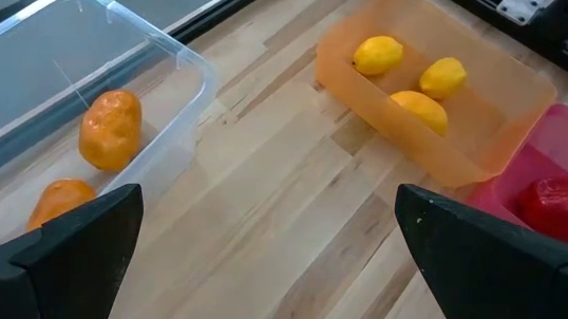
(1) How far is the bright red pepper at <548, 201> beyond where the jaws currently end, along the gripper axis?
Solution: 202 millimeters
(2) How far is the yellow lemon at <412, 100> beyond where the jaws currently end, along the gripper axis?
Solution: 310 millimeters
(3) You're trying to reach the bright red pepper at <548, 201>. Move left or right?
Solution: Right
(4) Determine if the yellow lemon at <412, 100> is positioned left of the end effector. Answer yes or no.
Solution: No
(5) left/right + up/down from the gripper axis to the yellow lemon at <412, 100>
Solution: 196 millimeters right, 39 millimeters down
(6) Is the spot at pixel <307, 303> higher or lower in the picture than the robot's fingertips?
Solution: Lower
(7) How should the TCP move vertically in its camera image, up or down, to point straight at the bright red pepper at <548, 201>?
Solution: Down
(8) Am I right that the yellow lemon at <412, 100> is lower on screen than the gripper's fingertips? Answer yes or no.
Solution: No
